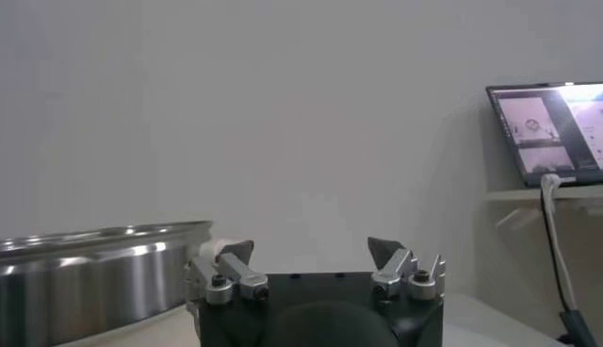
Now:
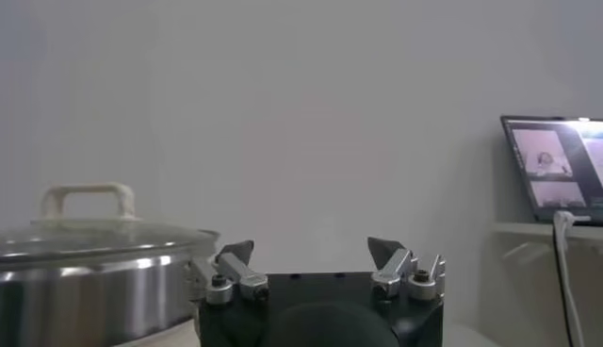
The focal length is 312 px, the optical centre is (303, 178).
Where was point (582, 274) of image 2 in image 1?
[573, 235]
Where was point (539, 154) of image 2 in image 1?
[525, 121]
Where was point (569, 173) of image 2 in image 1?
[556, 138]
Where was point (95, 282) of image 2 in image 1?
[94, 270]
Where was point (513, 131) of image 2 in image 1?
[499, 101]
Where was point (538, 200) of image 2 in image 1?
[526, 166]
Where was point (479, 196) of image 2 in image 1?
[469, 168]
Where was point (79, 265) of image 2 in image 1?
[77, 255]
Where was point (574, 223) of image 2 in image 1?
[560, 185]
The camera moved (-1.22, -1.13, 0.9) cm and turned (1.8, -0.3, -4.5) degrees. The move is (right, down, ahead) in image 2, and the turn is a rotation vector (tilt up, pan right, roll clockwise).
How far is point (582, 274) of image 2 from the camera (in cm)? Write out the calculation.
Same point in image 1: (573, 235)
Lens distortion: small
With the camera's turn undone = (573, 235) rotated by (-1.8, 0.3, 4.5) degrees = (572, 267)
Disparity in x = 572 − 582 = -10 px
Pixels from centre = 572 − 303 = 269 px
Depth = (focal length × move right − pixels from centre × move ahead) / disparity = (312 × (-1.22) − 269 × 0.9) / (-10) = (-380.64 − 242.1) / (-10) = -622.74 / (-10) = 62.3 cm
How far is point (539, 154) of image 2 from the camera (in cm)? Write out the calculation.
Same point in image 1: (525, 121)
Lens distortion: small
With the camera's turn undone = (525, 121) rotated by (-1.8, 0.3, 4.5) degrees = (530, 148)
Disparity in x = 530 − 539 = -9 px, too small to triangulate
Estimated depth ≈ 66.3 cm
